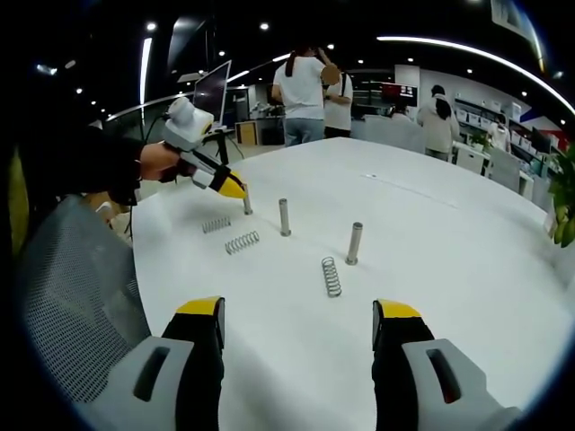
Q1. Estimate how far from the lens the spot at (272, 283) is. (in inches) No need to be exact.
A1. 8 in from the camera.

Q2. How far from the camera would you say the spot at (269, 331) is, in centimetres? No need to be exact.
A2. That's 16 cm.

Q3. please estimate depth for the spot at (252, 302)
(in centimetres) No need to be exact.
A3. I'd say 19 cm.

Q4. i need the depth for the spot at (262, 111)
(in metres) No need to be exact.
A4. Looks like 4.51 m.

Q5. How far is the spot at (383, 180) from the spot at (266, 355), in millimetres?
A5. 491 mm or so.

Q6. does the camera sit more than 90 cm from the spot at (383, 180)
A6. Nope

